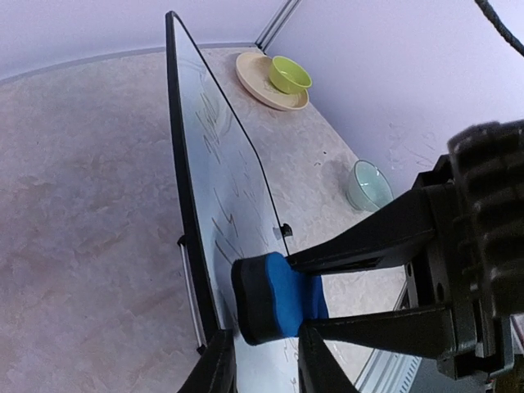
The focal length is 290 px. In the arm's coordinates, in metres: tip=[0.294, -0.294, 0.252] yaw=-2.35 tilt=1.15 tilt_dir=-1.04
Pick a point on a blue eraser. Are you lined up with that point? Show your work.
Blue eraser: pixel (266, 299)
Going straight down, the gripper lands at: (250, 343)
Offset right in the picture ≈ 0.002 m
Offset up in the picture ≈ 0.016 m
Picture right, in the arm's axes = (cos(yaw), sin(yaw)) = (cos(-2.35), sin(-2.35)) = (-0.703, -0.711)
Picture up, in the arm's axes = (-sin(yaw), cos(yaw)) = (0.711, -0.703)
Move = offset right · picture right + offset up · picture up = 0.002 · (-0.703, -0.711) + 0.016 · (0.711, -0.703) = (0.010, -0.013) m
Goal = tip + move = (0.294, -0.294) + (0.010, -0.013) = (0.304, -0.307) m
Length of the move = √(0.010² + (-0.013)²) = 0.016 m
Lined up (within 0.02 m)? 0.016 < 0.02, so yes
